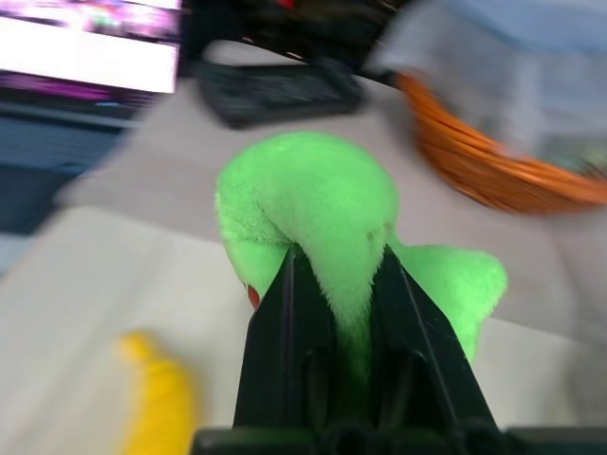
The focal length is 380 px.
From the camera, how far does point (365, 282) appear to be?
0.071 meters

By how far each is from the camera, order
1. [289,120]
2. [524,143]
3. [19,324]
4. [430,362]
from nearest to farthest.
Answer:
[430,362] → [19,324] → [524,143] → [289,120]

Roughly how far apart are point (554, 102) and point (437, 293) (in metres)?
0.287

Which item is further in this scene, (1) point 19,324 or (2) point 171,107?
(2) point 171,107

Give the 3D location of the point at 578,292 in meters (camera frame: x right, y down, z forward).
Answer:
(0.228, 0.053, 0.307)

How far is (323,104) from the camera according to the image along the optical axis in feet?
1.371

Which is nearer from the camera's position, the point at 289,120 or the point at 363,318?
the point at 363,318

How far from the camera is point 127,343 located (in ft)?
0.681

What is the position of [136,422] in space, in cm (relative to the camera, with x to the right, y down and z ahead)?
(-8.0, 9.3, 17.7)

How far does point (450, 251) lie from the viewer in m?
0.104

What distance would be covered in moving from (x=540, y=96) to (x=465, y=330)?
0.279 m

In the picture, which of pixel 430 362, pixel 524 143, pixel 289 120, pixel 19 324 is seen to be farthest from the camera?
pixel 289 120

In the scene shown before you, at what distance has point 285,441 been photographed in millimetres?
52

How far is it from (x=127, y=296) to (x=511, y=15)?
38.1cm

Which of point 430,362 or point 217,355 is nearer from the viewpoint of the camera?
point 430,362

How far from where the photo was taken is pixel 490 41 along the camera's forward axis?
0.991ft

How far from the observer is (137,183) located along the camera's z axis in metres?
0.305

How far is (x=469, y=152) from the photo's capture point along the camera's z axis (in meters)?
0.319

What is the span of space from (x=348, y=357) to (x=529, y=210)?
343 mm

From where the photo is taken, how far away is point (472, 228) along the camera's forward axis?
342 mm

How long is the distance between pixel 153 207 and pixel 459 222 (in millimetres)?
267

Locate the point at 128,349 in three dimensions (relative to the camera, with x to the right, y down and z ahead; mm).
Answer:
(-97, 67, 205)
